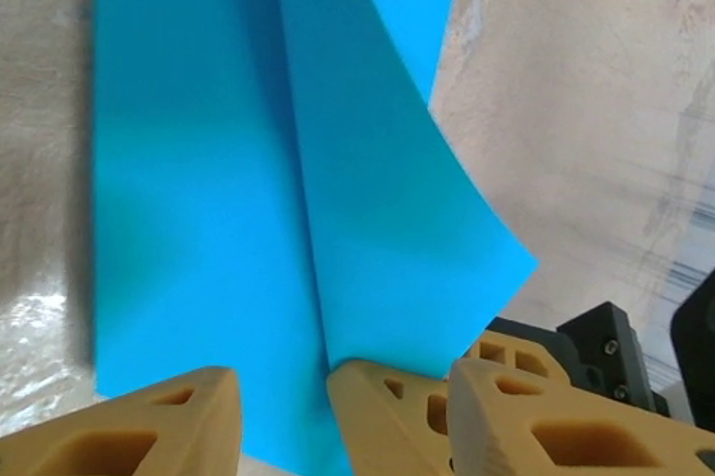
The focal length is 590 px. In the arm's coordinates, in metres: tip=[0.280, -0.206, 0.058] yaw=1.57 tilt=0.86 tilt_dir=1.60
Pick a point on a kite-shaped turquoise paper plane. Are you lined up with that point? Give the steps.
Kite-shaped turquoise paper plane: at (295, 227)
Where the gripper would land if it went straight down: (183, 283)
Error right in the picture ≈ 0.029 m
Error up in the picture ≈ 0.003 m
Picture right, in the arm's axes = (cos(yaw), sin(yaw)) = (cos(1.57), sin(1.57)) = (0.001, 1.000)
Picture up, in the arm's axes = (-sin(yaw), cos(yaw)) = (-1.000, 0.001)
Move = error right × picture right + error up × picture up = 0.029 × (0.001, 1.000) + 0.003 × (-1.000, 0.001) = (-0.003, 0.029) m
Target = tip + move = (0.280, -0.206) + (-0.003, 0.029) = (0.277, -0.177) m
Length of the move = √((-0.003)² + 0.029²) = 0.029 m
Lined up (within 0.02 m)? 0.029 ≥ 0.02, so no
